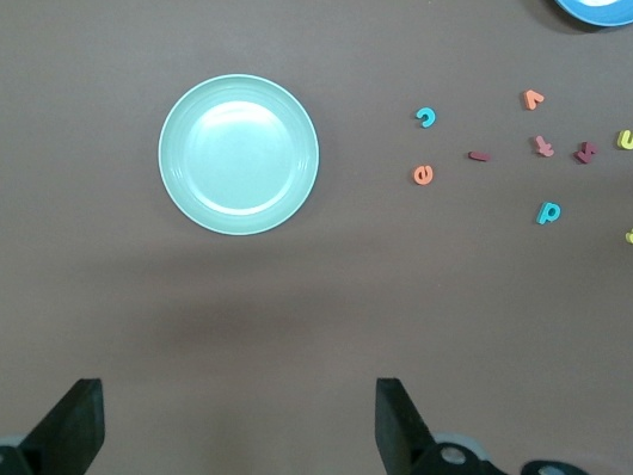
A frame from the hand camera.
<question>For a two-finger grasp, how wide is the green plate?
Options: 0.199 m | 0.432 m | 0.293 m | 0.135 m</question>
<answer>0.199 m</answer>
<question>what is distance of the green plate to the camera
Options: 0.594 m | 0.378 m | 0.240 m</question>
<answer>0.594 m</answer>
